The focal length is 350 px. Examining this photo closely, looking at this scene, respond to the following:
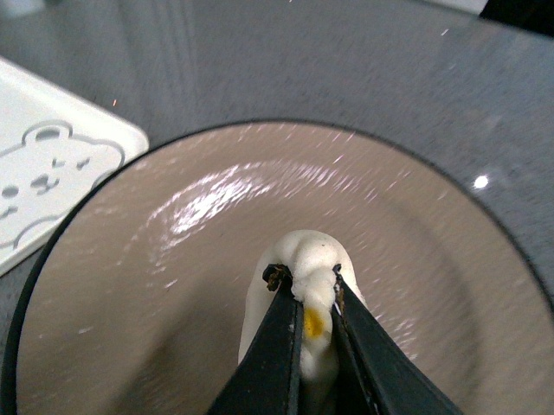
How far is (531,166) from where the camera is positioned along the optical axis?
28.4 centimetres

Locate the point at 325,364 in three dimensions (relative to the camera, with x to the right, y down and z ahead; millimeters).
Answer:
(10, 33, 74)

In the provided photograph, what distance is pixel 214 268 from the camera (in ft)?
0.59

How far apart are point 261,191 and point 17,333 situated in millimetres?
133

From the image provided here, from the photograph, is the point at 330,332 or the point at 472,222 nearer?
the point at 330,332

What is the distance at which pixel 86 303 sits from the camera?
0.470ft

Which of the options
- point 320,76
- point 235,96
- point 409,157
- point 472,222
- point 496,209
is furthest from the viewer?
point 320,76

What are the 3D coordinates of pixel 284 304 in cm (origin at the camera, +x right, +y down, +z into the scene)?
(0.2, 2.2, 8.0)

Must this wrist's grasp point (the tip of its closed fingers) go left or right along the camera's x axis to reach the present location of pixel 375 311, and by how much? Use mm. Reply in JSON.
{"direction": "right", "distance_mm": 39}

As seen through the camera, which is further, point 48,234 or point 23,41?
point 23,41

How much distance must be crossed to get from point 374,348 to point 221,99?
29.1 cm

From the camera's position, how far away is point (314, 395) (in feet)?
0.24

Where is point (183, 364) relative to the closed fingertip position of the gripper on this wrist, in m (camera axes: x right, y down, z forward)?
(-0.049, 0.044, 0.046)

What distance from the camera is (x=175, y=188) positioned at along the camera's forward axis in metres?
0.19

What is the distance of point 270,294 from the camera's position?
0.10 meters

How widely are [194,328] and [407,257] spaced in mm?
113

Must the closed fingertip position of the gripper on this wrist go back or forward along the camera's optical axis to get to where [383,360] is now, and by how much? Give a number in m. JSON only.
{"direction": "back", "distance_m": 0.036}

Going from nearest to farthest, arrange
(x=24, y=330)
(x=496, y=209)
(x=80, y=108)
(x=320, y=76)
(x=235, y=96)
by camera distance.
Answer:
(x=24, y=330), (x=496, y=209), (x=80, y=108), (x=235, y=96), (x=320, y=76)

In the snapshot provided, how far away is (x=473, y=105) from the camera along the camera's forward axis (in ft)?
1.13

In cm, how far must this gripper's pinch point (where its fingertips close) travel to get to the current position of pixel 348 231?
10.2

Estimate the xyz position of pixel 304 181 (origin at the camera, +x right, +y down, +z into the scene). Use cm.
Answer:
(1.7, -1.9, 21.3)

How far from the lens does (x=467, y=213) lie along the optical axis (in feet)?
0.58

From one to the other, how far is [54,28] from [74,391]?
17.62 inches

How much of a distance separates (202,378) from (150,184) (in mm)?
101

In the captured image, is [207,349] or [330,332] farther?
[207,349]

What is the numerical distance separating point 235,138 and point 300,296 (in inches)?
5.73

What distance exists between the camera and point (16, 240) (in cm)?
20.2
